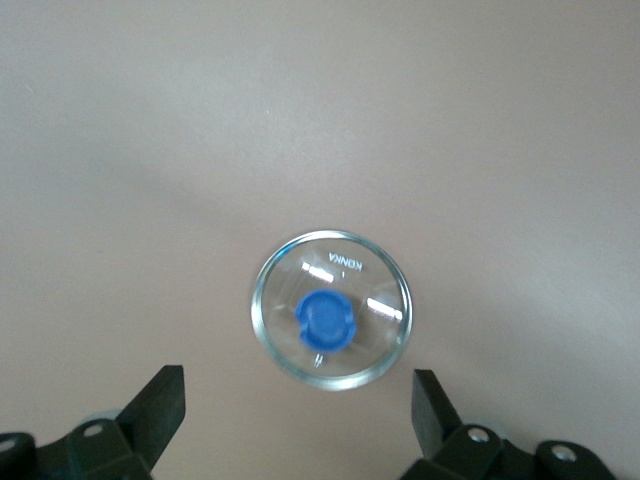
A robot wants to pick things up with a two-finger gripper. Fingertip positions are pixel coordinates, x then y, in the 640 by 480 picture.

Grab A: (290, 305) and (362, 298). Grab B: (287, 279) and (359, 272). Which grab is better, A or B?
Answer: A

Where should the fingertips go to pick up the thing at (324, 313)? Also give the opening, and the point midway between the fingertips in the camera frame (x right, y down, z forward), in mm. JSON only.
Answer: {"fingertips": [[291, 297], [365, 329]], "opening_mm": 82, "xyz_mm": [5, 71, 399]}

